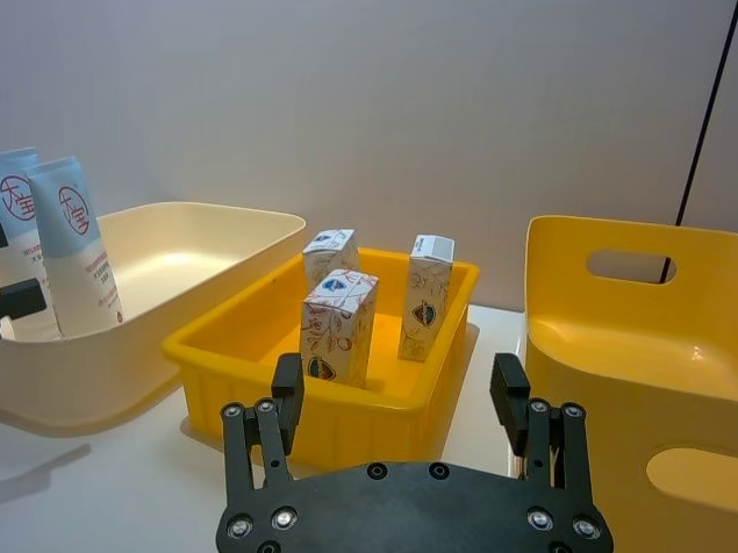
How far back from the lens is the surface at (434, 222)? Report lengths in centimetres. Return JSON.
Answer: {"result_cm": 51.7}
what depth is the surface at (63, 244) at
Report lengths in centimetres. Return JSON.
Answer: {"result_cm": 35.0}
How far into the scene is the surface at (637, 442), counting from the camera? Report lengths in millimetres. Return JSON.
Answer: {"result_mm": 200}
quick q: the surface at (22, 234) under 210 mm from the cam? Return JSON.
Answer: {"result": false}
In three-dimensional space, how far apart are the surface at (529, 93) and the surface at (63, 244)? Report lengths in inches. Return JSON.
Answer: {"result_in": 16.8}
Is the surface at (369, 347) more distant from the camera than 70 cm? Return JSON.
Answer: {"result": false}
